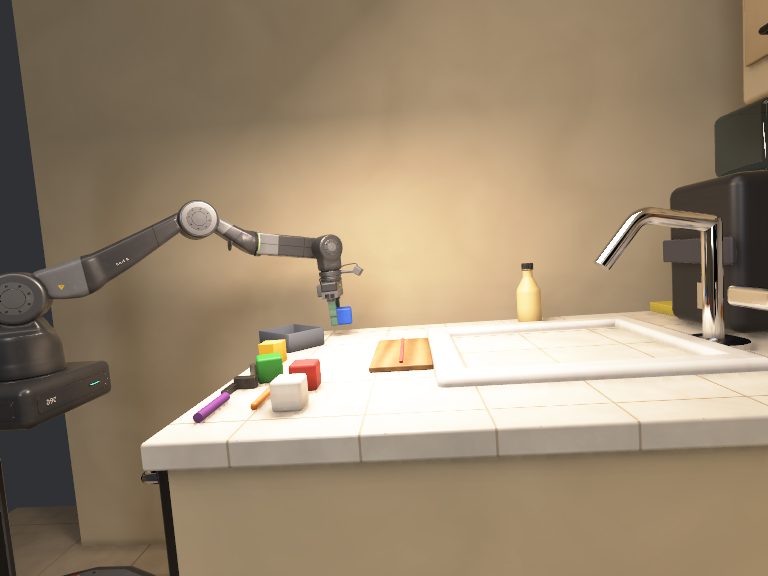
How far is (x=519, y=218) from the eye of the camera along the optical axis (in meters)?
1.64

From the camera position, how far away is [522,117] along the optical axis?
160.6cm

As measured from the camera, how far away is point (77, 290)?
1025mm

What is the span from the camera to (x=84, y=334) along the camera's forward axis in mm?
1773

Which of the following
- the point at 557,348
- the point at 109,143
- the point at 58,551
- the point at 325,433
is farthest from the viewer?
the point at 58,551

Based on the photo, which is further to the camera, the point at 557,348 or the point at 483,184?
the point at 483,184

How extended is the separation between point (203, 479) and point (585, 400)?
0.56m

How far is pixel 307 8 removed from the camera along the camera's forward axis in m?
1.62

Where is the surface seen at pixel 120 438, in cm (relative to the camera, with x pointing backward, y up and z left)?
(-179.9, -62.1, 108.8)

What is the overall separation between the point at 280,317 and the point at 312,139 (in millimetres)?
698

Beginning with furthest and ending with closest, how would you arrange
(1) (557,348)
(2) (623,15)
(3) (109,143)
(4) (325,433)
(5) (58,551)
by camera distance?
(5) (58,551) > (3) (109,143) > (2) (623,15) > (1) (557,348) > (4) (325,433)

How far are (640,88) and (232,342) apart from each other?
1.80m

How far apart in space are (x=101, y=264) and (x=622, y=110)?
174.0cm

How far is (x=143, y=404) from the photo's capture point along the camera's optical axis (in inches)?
70.14

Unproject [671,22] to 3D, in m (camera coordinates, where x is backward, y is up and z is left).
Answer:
(-1.551, 0.945, -1.023)

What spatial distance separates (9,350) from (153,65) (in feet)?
4.03

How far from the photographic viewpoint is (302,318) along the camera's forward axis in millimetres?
1714

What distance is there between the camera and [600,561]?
1.941 ft

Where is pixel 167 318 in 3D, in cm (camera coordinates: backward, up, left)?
(-174.7, -12.2, 86.8)

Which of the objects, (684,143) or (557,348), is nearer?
(557,348)

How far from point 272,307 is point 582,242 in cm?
121.0

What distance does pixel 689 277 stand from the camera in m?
1.10

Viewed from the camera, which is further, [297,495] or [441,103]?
[441,103]
